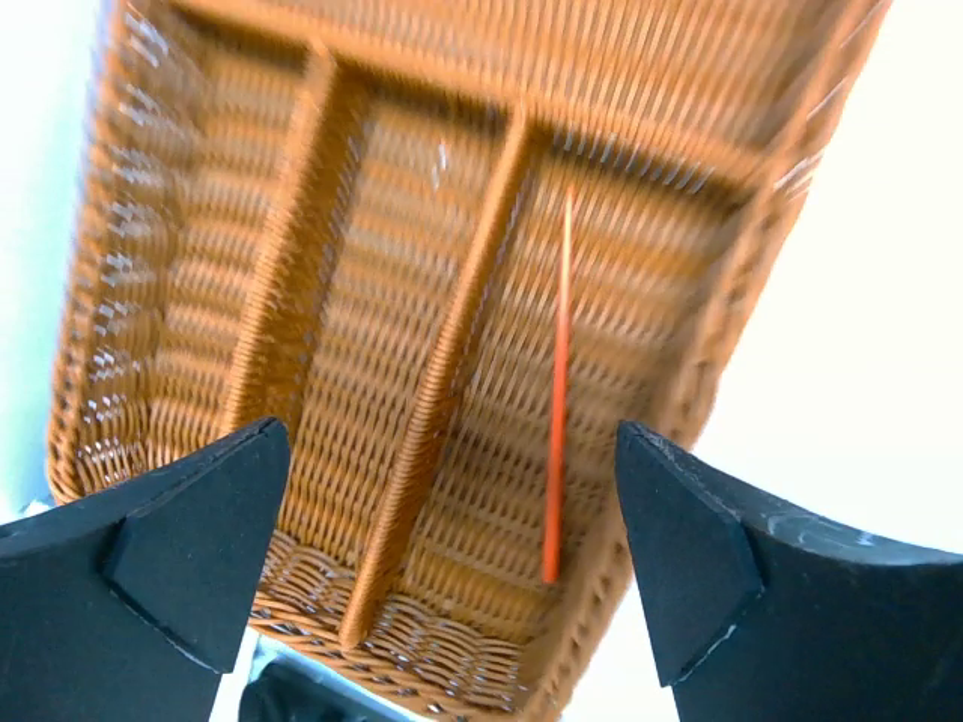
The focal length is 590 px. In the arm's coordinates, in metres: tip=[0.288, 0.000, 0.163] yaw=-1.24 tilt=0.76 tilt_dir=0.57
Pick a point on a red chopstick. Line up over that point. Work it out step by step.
Red chopstick: pixel (560, 379)
Where the gripper would land: (525, 359)
Offset right in the image ≈ 0.017 m
Offset up in the image ≈ -0.008 m
Image right, in the arm's axes = (cos(yaw), sin(yaw)) = (cos(-1.24), sin(-1.24)) = (0.325, -0.946)
Image up, in the arm's axes = (-sin(yaw), cos(yaw)) = (0.946, 0.325)
Move = offset right * image right + offset up * image up = 0.017 * (0.325, -0.946) + (-0.008) * (0.946, 0.325) = (-0.002, -0.019) m
Target = tip + move = (0.288, 0.000) + (-0.002, -0.019) = (0.286, -0.019) m
Length of the move = sqrt((-0.002)^2 + (-0.019)^2) = 0.019 m
Lined up before the move (within 0.02 m)? 0.019 < 0.02, so yes
